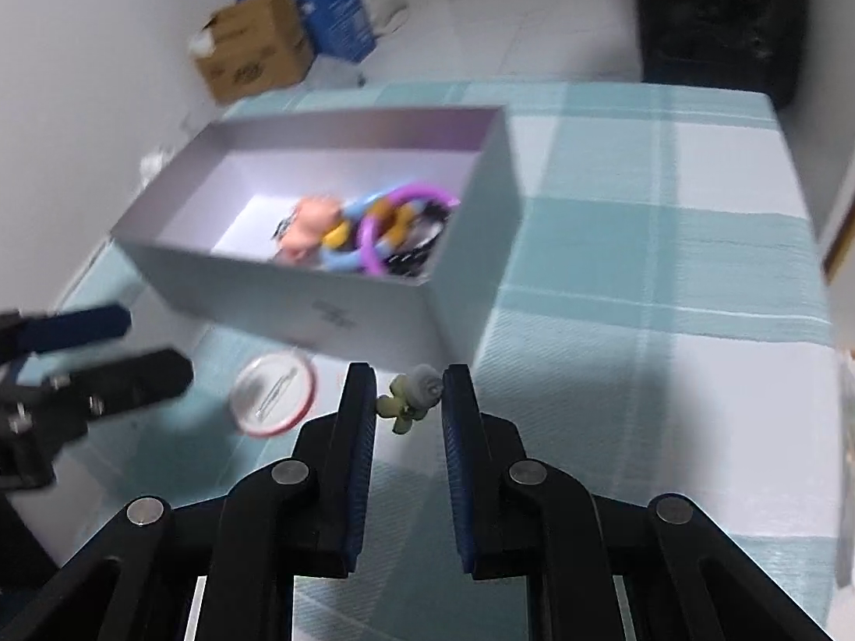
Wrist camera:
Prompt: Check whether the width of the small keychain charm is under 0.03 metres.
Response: yes

